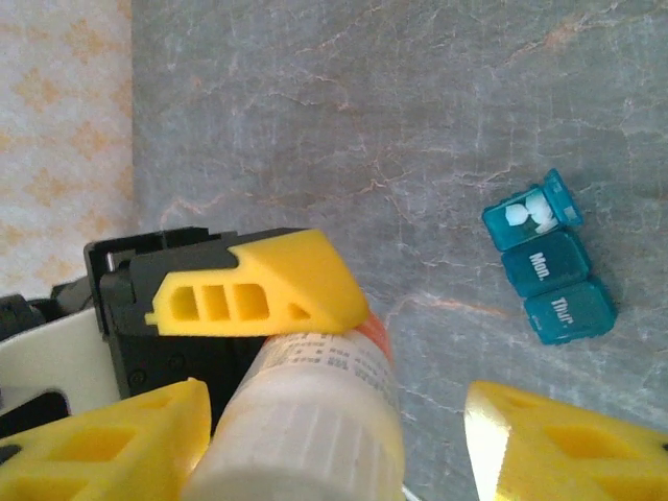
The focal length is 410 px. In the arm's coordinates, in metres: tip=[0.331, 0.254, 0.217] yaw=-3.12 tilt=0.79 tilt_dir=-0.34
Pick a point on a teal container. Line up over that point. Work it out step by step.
Teal container: at (549, 261)
Spot straight below the gripper: (375, 378)
Error right in the picture ≈ -0.006 m, ignoring height (the point only appears right of the landing spot because of the viewpoint)
Error up in the picture ≈ 0.000 m
Picture right, in the arm's axes = (cos(yaw), sin(yaw)) = (cos(-3.12), sin(-3.12)) = (-1.000, -0.022)
Picture up, in the arm's axes = (-sin(yaw), cos(yaw)) = (0.022, -1.000)
Move = error right * picture right + error up * picture up = -0.006 * (-1.000, -0.022) + 0.000 * (0.022, -1.000) = (0.006, 0.000) m
Target = tip + move = (0.331, 0.254) + (0.006, 0.000) = (0.337, 0.254) m
Length of the move = sqrt(0.006^2 + 0.000^2) = 0.006 m
Lined up already (within 0.02 m)? 0.006 < 0.02, so yes
